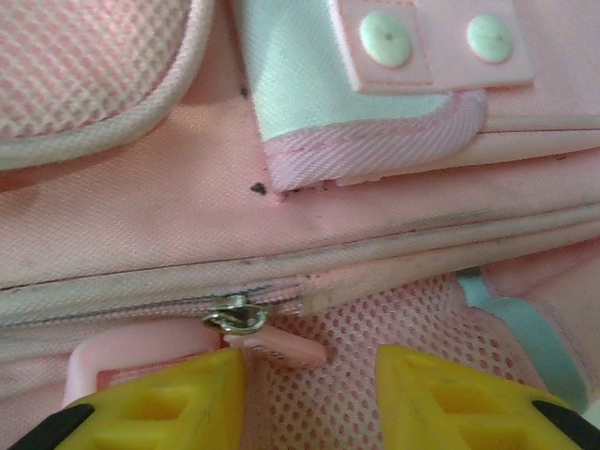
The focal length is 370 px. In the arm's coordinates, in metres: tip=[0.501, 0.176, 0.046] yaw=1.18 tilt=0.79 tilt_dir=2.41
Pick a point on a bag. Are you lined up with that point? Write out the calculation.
Bag: pixel (240, 172)
Going straight down, the gripper lands at: (299, 363)
Gap right in the picture ≈ -0.020 m
Gap up in the picture ≈ 0.048 m
Picture right, in the arm's axes = (cos(yaw), sin(yaw)) = (cos(1.18), sin(1.18)) = (0.381, 0.925)
Picture up, in the arm's axes = (-sin(yaw), cos(yaw)) = (-0.925, 0.381)
Move = gap right × picture right + gap up × picture up = -0.020 × (0.381, 0.925) + 0.048 × (-0.925, 0.381) = (-0.052, 0.000) m
New position = tip + move = (0.501, 0.176) + (-0.052, 0.000) = (0.449, 0.176) m
Length of the move = √((-0.052)² + 0.000²) = 0.052 m
Lined up (within 0.02 m)? 0.052 ≥ 0.02, so no
